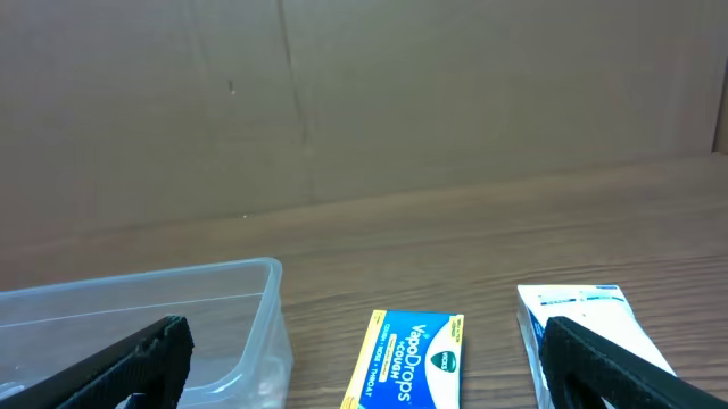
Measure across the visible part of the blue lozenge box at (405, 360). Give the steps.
Physical size ≈ 7.8 cm
Edges: (357, 359), (460, 363)
Size in the image = √((460 − 357)² + (363 − 359)²) = 103 px
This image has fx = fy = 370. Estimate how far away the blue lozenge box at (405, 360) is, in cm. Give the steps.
Distance = focal length × physical size / size in the image = 370 × 7.8 / 103 = 28.0 cm
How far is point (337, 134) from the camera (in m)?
0.603
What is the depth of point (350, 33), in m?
0.544
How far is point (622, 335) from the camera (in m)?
0.262
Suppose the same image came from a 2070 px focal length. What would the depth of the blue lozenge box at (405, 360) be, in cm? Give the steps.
Distance = focal length × physical size / size in the image = 2070 × 7.8 / 103 = 156.8 cm
